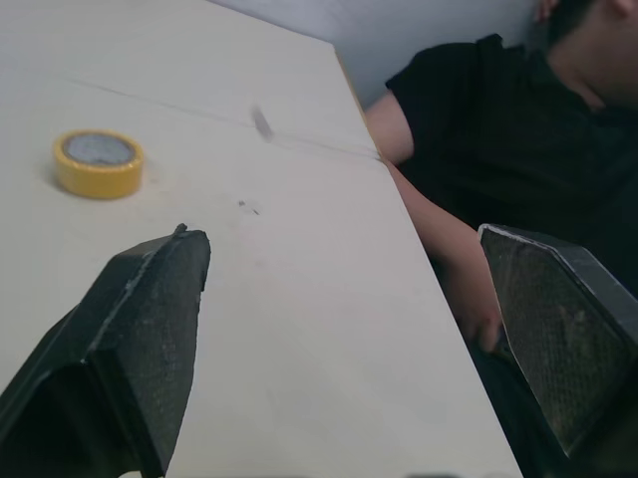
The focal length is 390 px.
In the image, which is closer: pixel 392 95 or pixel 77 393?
pixel 77 393

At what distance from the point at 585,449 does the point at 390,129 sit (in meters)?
0.598

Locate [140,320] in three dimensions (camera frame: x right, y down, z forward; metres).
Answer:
(-0.027, 0.012, 0.060)

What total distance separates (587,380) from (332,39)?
0.742 m

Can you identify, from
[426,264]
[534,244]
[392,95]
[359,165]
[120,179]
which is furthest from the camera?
[392,95]

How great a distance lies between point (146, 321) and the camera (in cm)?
6.2

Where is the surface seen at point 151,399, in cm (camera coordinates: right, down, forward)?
(-2.7, 2.6, 6.4)

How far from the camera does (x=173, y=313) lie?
0.243 ft

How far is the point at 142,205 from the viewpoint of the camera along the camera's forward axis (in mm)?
245

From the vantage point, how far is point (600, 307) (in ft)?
0.198

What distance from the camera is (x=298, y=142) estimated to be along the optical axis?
0.384 m

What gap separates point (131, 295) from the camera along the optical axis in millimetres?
63

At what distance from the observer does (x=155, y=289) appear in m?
0.066

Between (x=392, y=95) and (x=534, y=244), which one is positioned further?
(x=392, y=95)

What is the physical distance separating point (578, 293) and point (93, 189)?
0.800 ft

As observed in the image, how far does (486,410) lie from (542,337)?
158 mm

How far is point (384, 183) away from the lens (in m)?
0.395

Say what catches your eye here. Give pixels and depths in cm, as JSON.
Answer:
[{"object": "tape roll", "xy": [99, 163], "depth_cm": 22.6}]
